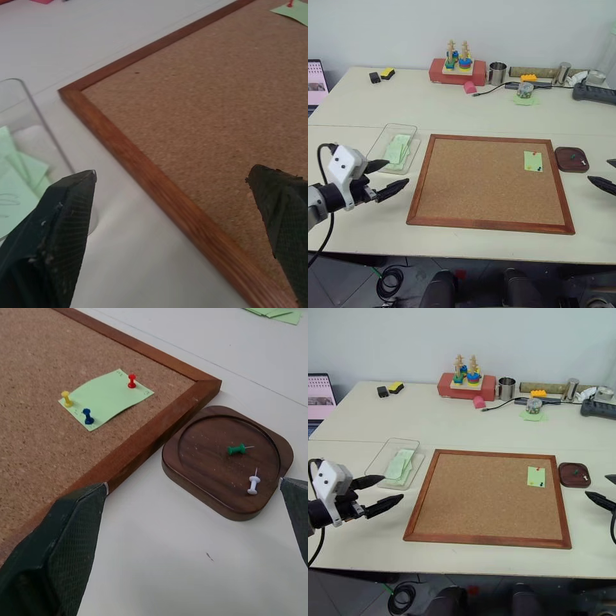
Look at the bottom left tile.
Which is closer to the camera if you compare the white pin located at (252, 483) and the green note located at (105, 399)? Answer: The white pin, by the look of it.
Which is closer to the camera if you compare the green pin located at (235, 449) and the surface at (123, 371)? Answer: The green pin located at (235, 449), by the look of it.
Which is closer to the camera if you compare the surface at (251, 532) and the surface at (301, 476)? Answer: The surface at (251, 532), by the look of it.
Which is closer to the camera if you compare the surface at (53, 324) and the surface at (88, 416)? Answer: The surface at (88, 416), by the look of it.
